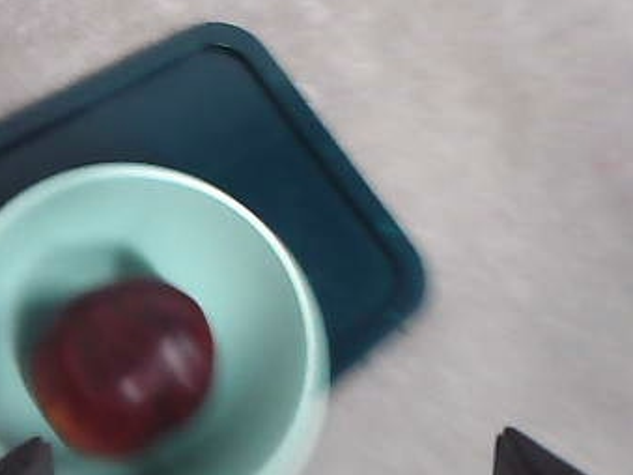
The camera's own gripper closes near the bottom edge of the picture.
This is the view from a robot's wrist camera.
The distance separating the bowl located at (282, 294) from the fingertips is 7 inches.
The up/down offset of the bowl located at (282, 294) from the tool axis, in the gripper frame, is 2 inches down.
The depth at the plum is 11 inches.
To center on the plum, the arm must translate left.
